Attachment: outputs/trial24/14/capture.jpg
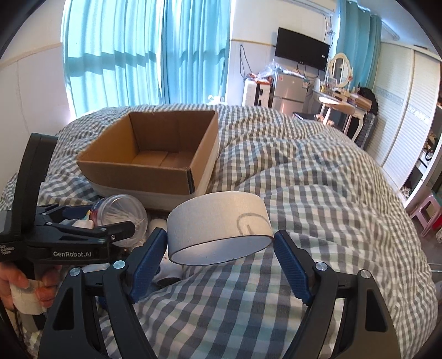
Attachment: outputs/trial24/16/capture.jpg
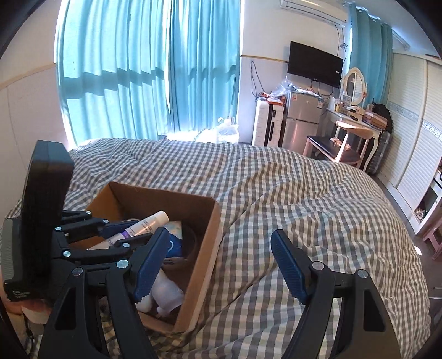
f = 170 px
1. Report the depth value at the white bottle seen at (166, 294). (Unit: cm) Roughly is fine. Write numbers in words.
Nineteen centimetres
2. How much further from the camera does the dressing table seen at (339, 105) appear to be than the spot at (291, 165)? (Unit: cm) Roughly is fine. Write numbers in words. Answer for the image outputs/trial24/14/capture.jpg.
Seventy-four centimetres
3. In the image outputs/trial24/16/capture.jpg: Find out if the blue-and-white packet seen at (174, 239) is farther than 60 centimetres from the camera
No
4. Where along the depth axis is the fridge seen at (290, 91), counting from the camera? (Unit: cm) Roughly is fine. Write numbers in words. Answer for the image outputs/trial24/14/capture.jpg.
One hundred sixty-four centimetres
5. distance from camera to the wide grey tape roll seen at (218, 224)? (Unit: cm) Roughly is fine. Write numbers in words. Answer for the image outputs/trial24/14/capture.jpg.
Nine centimetres
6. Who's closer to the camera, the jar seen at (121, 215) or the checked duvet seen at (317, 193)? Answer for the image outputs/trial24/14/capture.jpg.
The jar
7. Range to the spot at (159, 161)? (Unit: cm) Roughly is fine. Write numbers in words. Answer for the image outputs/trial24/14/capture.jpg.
Thirty-seven centimetres
